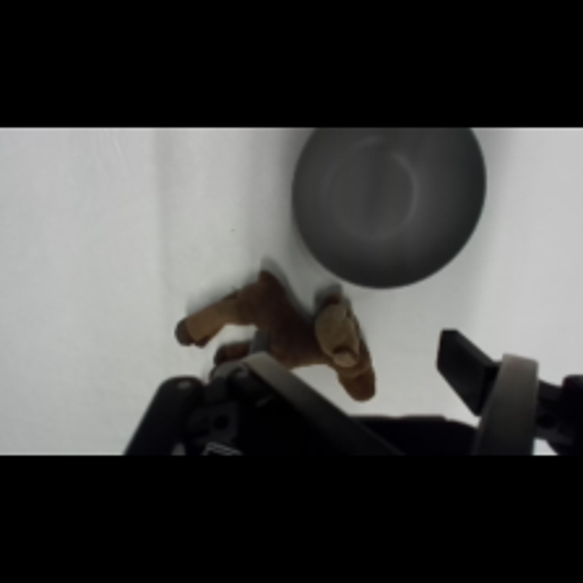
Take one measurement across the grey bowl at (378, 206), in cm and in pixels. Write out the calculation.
Physical span ≈ 17.9 cm
Edges: (295, 208), (480, 208)
Apparent span = 480 − 295 = 185 px
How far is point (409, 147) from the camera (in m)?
0.33
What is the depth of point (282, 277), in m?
0.37
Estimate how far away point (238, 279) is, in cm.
37.4
